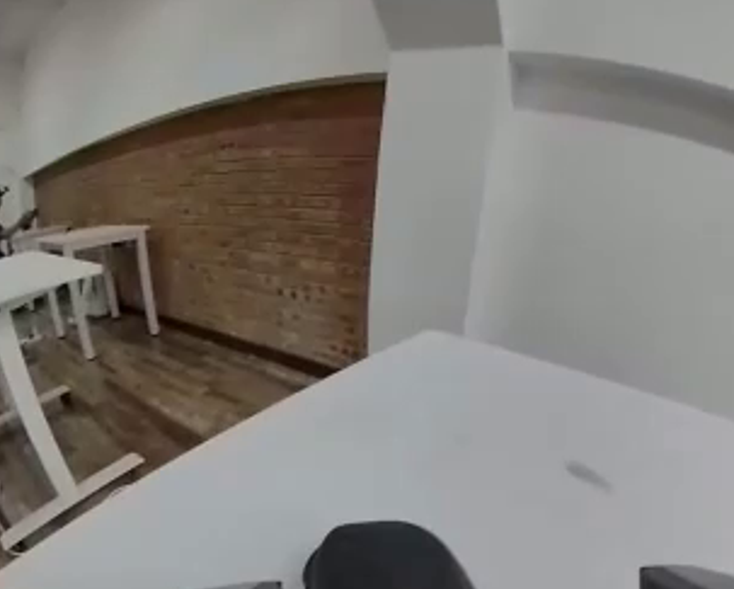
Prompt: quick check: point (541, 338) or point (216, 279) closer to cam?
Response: Point (541, 338).

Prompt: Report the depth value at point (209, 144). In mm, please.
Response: 1899 mm.

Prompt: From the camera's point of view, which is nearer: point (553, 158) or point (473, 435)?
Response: Point (473, 435).

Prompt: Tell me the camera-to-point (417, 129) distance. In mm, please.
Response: 1179 mm.

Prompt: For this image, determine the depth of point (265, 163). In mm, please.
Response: 1724 mm.

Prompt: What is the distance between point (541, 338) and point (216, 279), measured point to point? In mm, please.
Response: 1661 mm.

